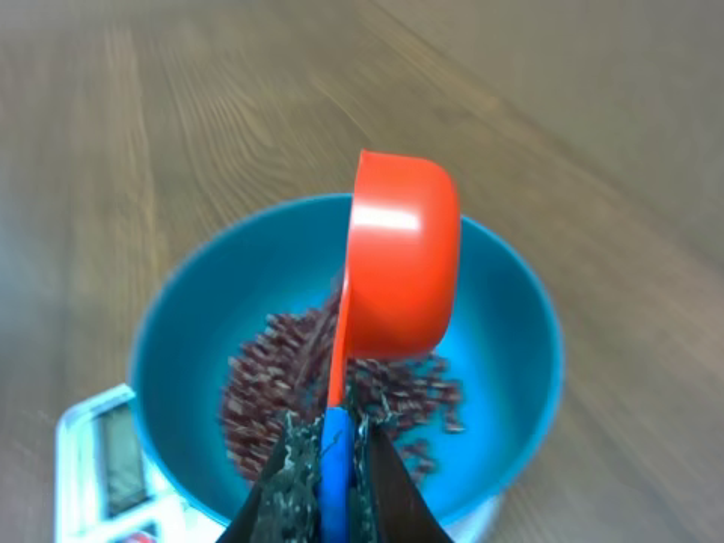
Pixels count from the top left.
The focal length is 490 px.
farther from camera: the spot at pixel (386, 30) or the spot at pixel (638, 166)? Use a full sentence.

From the camera's viewpoint, the farther of the spot at pixel (386, 30) and the spot at pixel (638, 166) is the spot at pixel (386, 30).

Range to the spot at pixel (151, 350)? No need to be exact. Use a full sentence.

Seen from the camera, the spot at pixel (151, 350) lies at a depth of 20 cm.

Give the 3D distance separating the spot at pixel (638, 166) and the spot at pixel (118, 456). No need to be exact. Use a full sentence.

The spot at pixel (638, 166) and the spot at pixel (118, 456) are 42 cm apart.

What's the depth to the spot at pixel (297, 26)? No need to be exact. Use a full sentence.

The distance from the camera to the spot at pixel (297, 26) is 74 cm.

what depth is the spot at pixel (118, 456) at
No need to be exact. Use a full sentence.

Judging by eye, the spot at pixel (118, 456) is 25 cm from the camera.

Camera distance of the spot at pixel (284, 353)? No need to be exact. Use a full sentence.

The range from the camera to the spot at pixel (284, 353) is 25 cm.

